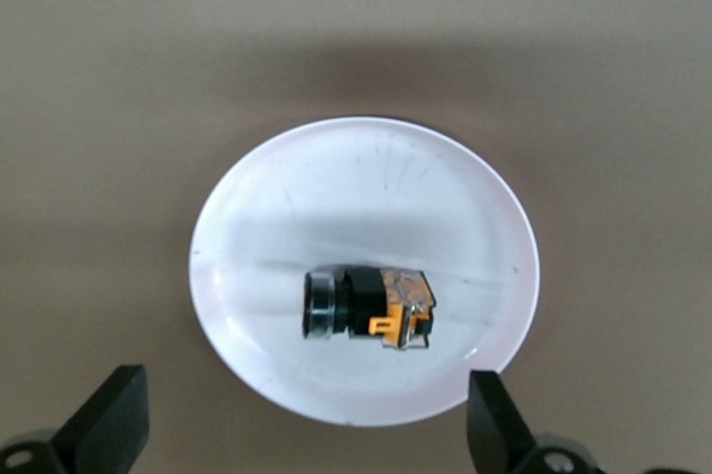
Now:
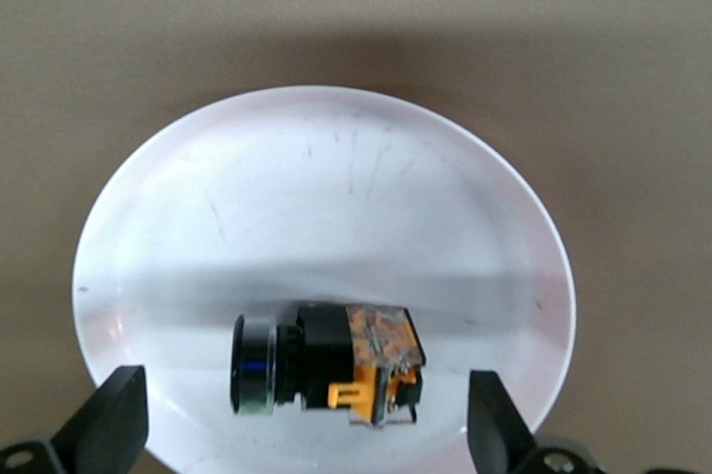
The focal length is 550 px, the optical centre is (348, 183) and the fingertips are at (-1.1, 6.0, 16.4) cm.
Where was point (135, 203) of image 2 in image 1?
[234, 193]
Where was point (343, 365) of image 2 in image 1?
[380, 305]
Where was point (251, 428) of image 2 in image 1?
[309, 355]
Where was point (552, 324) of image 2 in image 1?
[524, 284]
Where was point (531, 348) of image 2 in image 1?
[509, 300]
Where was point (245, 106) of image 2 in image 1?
[316, 129]
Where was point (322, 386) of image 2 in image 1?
[365, 319]
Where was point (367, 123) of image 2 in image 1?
[398, 141]
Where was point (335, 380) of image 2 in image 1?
[374, 315]
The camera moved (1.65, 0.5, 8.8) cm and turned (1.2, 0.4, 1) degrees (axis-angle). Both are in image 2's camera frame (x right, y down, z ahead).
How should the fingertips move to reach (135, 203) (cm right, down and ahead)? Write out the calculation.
Match in image 1: (234, 193)
Lens distortion: small
Without the rotation = (234, 193) rotated by (-1.2, -0.4, -1) degrees = (230, 207)
Shift in x = 230 - 135 = 95 px
Pixels from centre = 230 - 348 = -118 px
Depth = (focal length * move right - pixels from centre * move ahead) / shift = (550 * 1.65 - (-118) * 8.8) / 95 = (907.5 - (-1038.4)) / 95 = 1945.9 / 95 = 20.5 cm
Right of the camera = (x - centre x) * depth / focal length = (135 - 348) * 20.5 / 550 = -7.9 cm
Down from the camera = (y - centre y) * depth / focal length = (203 - 183) * 20.5 / 550 = 0.7 cm
From the fingertips = (right, down, depth) - fingertips = (-7.9, 0.7, 20.5) - (-1.1, 6.0, 16.4) = (-6.8, -5.3, 4.1) cm
Between the fingers? no
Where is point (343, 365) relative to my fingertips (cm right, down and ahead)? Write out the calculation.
Match in image 1: (380, 305)
Lens distortion: small
Without the rotation = (380, 305) rotated by (-1.2, -0.4, -1) degrees = (379, 317)
Shift in y = 317 - 365 = -48 px
Pixels from centre = 317 - 183 = 134 px
Depth = (focal length * move down - pixels from centre * move ahead) / shift = (550 * 0.5 - 134 * 8.8) / (-48) = (275 - 1179.2) / (-48) = -904.2 / (-48) = 18.8 cm
Right of the camera = (x - centre x) * depth / focal length = (343 - 348) * 18.8 / 550 = -0.2 cm
Down from the camera = (y - centre y) * depth / focal length = (365 - 183) * 18.8 / 550 = 6.2 cm
From the fingertips = (right, down, depth) - fingertips = (-0.2, 6.2, 18.8) - (-1.1, 6.0, 16.4) = (0.9, 0.2, 2.4) cm
Between the fingers? no
